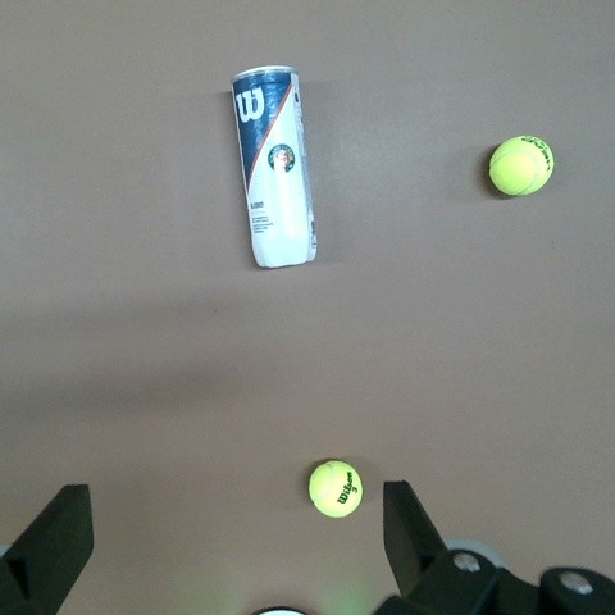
<question>Tell me the end-effector-frame translation to the tennis can at <274, 167>. [inches] Roughly is fine. Don't use digits.</question>
<answer>one inch right; seven inches up; fifteen inches forward</answer>
